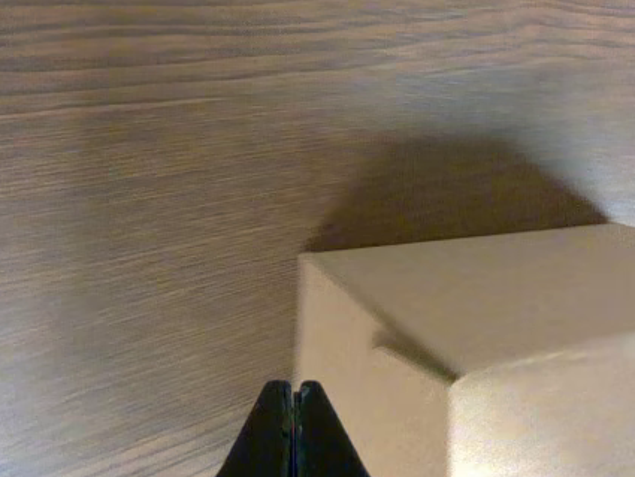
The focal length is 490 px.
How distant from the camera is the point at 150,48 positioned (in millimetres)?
162

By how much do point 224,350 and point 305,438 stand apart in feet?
0.47

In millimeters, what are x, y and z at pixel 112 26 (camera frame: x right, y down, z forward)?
(-67, -70, 156)

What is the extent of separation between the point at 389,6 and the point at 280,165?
2.99 inches

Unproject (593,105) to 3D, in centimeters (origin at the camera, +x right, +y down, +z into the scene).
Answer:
(14.0, -6.8, 24.8)

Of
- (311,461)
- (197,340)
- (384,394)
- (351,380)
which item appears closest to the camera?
(311,461)

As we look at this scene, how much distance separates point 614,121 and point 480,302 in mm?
163

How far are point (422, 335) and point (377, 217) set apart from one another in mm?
87

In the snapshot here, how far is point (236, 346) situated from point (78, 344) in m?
0.06

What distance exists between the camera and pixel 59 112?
0.16 m

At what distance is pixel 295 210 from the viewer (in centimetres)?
20.0

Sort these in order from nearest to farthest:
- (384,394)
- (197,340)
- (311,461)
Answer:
(311,461), (384,394), (197,340)

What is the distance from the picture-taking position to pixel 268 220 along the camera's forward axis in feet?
0.65

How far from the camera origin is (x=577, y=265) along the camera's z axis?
0.20 metres

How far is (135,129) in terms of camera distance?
0.17 m

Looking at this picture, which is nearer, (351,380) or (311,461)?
(311,461)

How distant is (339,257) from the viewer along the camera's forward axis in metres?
0.20

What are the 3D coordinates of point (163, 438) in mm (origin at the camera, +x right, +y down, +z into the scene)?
(-67, 86, 208)

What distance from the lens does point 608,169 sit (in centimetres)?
26.6

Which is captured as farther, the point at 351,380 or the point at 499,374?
the point at 351,380

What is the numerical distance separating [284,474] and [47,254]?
0.14 meters

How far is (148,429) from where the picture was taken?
0.668 feet
